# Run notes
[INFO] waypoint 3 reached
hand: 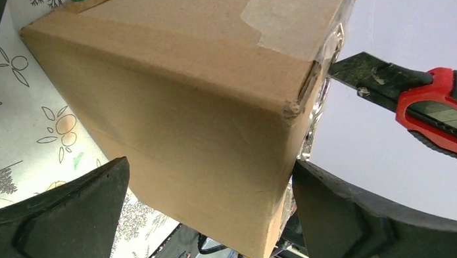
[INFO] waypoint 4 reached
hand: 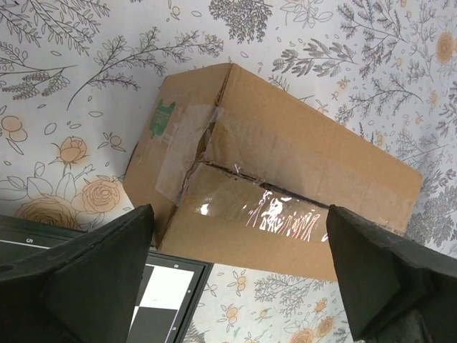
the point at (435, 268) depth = 6.9 cm.
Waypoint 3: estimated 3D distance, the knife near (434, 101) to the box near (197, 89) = 9.3 cm.
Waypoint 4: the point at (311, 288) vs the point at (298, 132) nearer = The point at (298, 132).
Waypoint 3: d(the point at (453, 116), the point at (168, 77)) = 11.1 cm.
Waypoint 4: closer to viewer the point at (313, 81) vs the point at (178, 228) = The point at (178, 228).
